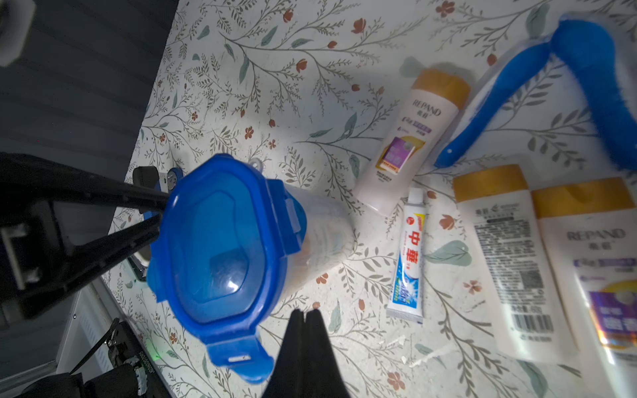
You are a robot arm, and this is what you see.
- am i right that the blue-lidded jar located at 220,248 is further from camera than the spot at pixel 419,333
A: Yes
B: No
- B
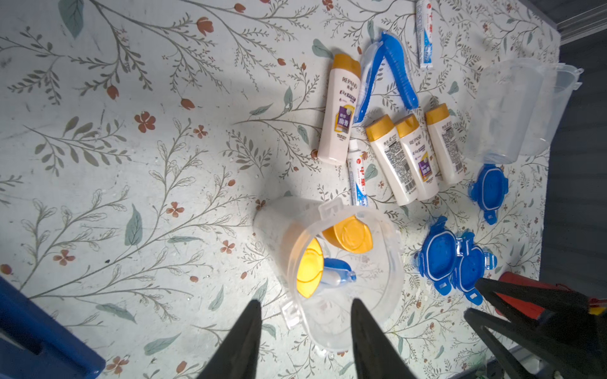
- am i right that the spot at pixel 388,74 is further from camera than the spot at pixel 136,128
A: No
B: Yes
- B
